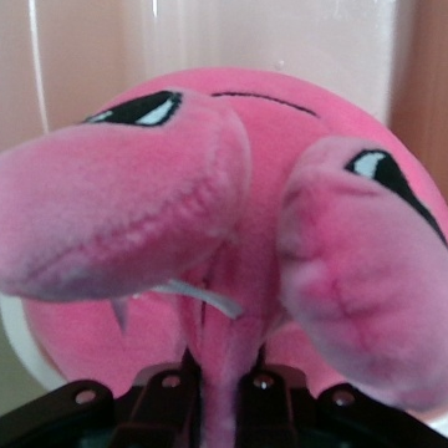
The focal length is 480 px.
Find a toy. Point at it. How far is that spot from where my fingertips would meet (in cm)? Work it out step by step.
Where the fingertips would meet: at (232, 347), depth ~ 16.4 cm
Toy: at (232, 213), depth ~ 12.3 cm
Ahead = object depth - fingertip depth = 12.3 - 16.4 = -4.1 cm
Right of the fingertips ~ 0.3 cm
Down from the fingertips ~ -4.9 cm
Total distance = sqrt(ahead**2 + right**2 + down**2) = sqrt((-4.1)**2 + 0.3**2 + (-4.9)**2) = 6.4 cm
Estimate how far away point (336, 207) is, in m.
0.12
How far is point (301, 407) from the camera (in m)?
0.11
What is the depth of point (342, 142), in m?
0.13
